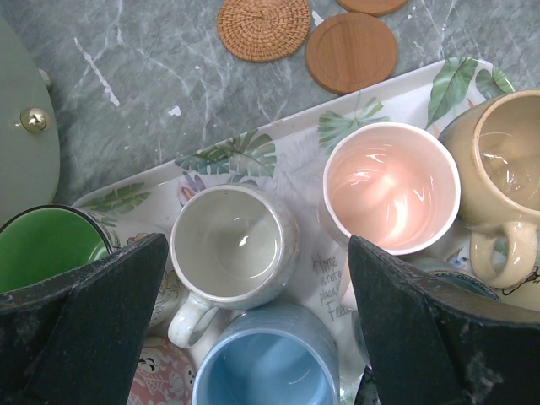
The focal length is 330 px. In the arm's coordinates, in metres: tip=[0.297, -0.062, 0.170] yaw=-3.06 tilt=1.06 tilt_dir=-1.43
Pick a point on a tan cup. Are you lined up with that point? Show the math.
Tan cup: at (492, 141)
Spot straight below the gripper: (283, 253)
Error right in the picture ≈ 0.167 m
Error up in the picture ≈ 0.093 m
Picture right, in the arm's axes = (cos(yaw), sin(yaw)) = (cos(-3.06), sin(-3.06)) = (-0.997, -0.082)
Picture up, in the arm's axes = (-sin(yaw), cos(yaw)) = (0.082, -0.997)
Move = error right * picture right + error up * picture up = 0.167 * (-0.997, -0.082) + 0.093 * (0.082, -0.997) = (-0.159, -0.106) m
New position = tip + move = (0.297, -0.062) + (-0.159, -0.106) = (0.138, -0.168) m
Length of the move = sqrt((-0.159)^2 + (-0.106)^2) = 0.191 m
Lined up (within 0.02 m)? 0.191 >= 0.02, so no
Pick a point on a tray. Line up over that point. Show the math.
Tray: at (280, 156)
Spot straight below the gripper: (283, 253)
Error right in the picture ≈ -0.009 m
Error up in the picture ≈ 0.096 m
Picture right, in the arm's axes = (cos(yaw), sin(yaw)) = (cos(-3.06), sin(-3.06)) = (-0.997, -0.082)
Picture up, in the arm's axes = (-sin(yaw), cos(yaw)) = (0.082, -0.997)
Move = error right * picture right + error up * picture up = -0.009 * (-0.997, -0.082) + 0.096 * (0.082, -0.997) = (0.017, -0.095) m
New position = tip + move = (0.297, -0.062) + (0.017, -0.095) = (0.314, -0.157) m
Length of the move = sqrt(0.017^2 + (-0.095)^2) = 0.097 m
Lined up already (within 0.02 m)? 0.097 >= 0.02, so no
